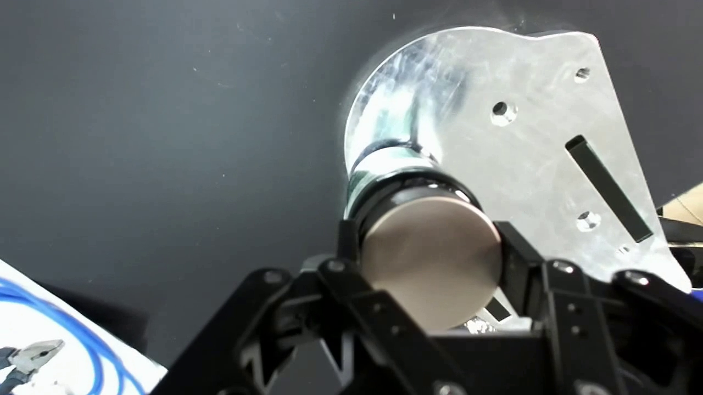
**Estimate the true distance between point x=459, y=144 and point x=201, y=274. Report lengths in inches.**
The distance is about 9 in.

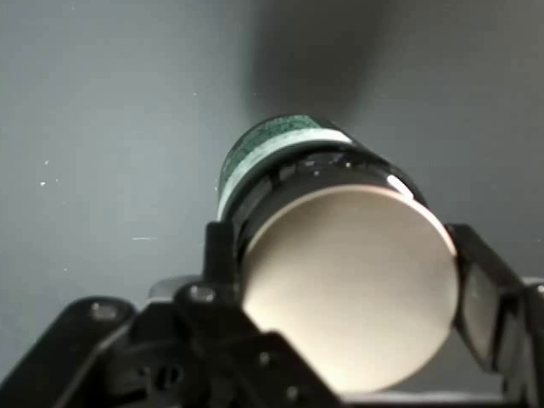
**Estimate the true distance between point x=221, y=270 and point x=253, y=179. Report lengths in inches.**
The distance is about 2 in.

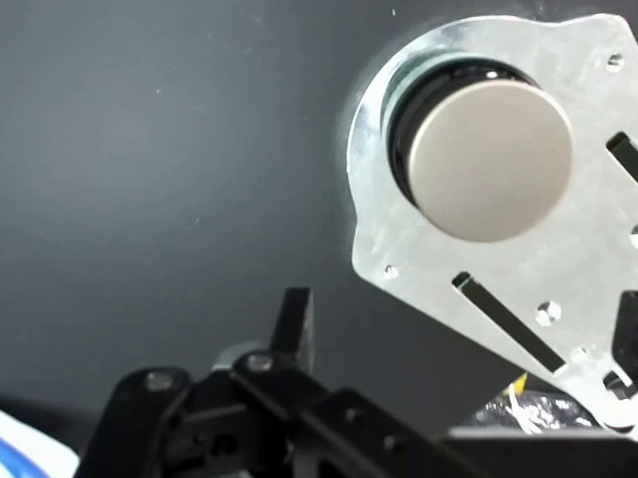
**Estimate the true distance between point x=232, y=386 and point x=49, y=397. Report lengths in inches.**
The distance is about 13 in.

